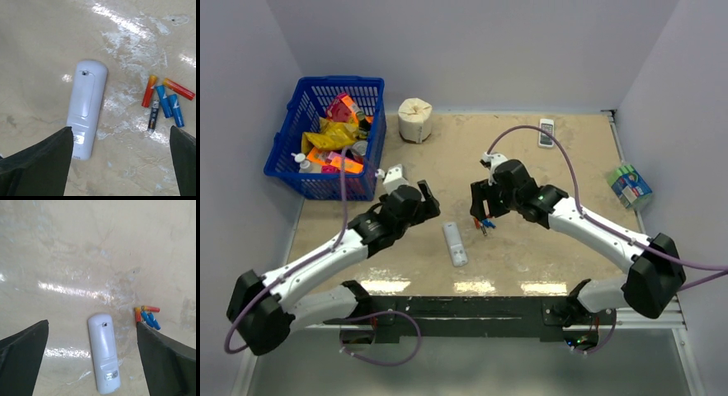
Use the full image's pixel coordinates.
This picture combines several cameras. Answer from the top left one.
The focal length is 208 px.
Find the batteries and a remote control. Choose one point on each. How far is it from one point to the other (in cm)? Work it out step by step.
Batteries: pixel (165, 103), depth ≈ 26.5 cm
Remote control: pixel (86, 108), depth ≈ 28.2 cm
Offset across the image ≈ 10.3 cm
Depth offset = 28.2 - 26.5 = 1.7 cm
Total distance = √(offset across the image² + depth offset²) = √(10.3² + 1.7²) = 10.4 cm
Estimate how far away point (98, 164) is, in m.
0.312
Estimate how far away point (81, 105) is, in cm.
28.4
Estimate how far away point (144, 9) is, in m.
0.268
